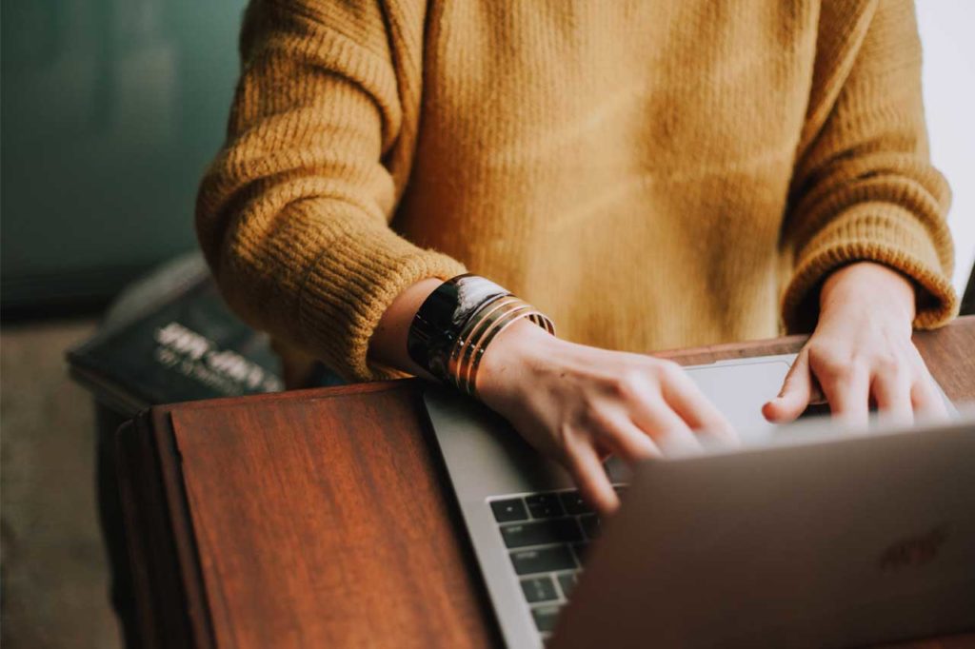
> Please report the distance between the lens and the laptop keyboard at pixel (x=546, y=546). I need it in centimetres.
71.7 cm
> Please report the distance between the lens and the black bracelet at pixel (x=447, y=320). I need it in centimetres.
82.3 cm
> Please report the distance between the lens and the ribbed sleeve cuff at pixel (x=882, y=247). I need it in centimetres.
92.5 cm
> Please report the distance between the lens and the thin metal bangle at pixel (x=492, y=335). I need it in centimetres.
81.2 cm
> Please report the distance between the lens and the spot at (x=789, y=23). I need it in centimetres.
101.0 cm
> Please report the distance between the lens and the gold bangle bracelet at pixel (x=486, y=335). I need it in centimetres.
81.1 cm
